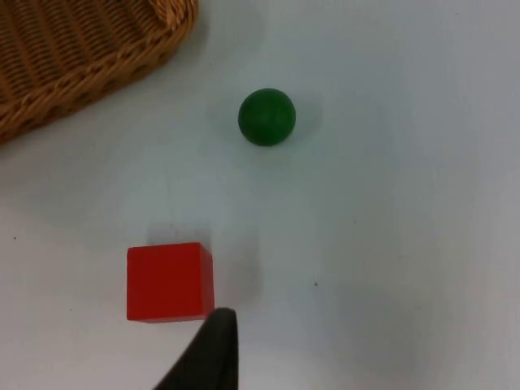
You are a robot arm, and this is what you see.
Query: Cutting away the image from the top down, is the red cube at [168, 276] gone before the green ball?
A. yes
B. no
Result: B. no
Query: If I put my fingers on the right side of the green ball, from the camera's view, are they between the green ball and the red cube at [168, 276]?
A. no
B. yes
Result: A. no
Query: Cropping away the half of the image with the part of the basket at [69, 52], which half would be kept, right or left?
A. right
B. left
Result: A. right
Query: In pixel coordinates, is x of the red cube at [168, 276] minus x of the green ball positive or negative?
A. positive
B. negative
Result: B. negative
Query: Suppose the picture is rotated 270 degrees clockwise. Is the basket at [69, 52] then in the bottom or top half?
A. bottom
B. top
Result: A. bottom
